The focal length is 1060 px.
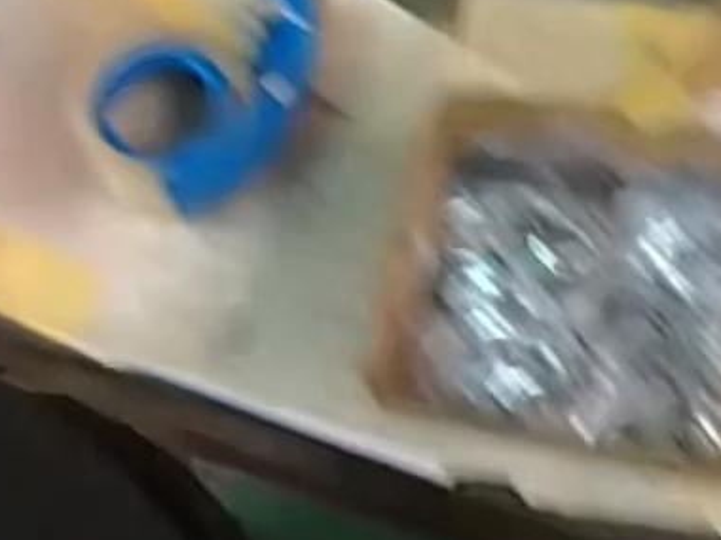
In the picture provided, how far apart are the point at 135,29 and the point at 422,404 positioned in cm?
28.1

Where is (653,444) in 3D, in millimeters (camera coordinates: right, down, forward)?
(150, 90, 538)

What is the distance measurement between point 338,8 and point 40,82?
0.181 m

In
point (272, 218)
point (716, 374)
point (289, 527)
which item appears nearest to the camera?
point (716, 374)

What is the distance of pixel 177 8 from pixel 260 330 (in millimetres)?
205

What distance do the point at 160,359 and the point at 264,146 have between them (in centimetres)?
12.7

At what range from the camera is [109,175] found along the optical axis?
23.87 inches

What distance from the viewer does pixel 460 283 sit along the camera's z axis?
0.547 m

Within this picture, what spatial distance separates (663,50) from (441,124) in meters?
0.161

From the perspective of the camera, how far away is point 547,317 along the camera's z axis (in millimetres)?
539

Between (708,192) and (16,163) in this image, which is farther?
(16,163)

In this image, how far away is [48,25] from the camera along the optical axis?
2.117ft

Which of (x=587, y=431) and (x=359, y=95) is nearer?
(x=587, y=431)

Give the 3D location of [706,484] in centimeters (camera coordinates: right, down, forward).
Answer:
(17.6, 10.9, 53.2)

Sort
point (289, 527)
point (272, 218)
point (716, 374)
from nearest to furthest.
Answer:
1. point (716, 374)
2. point (272, 218)
3. point (289, 527)

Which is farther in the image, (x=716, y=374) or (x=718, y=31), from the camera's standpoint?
(x=718, y=31)

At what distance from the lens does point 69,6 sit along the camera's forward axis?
64.8cm

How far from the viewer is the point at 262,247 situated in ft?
1.910

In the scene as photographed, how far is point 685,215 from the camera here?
21.15 inches

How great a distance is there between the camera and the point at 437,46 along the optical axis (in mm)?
635

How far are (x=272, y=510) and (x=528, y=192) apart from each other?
0.635 metres

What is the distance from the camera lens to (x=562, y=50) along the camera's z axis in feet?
2.048

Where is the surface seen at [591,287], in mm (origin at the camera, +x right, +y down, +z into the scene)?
(118, 9, 540)
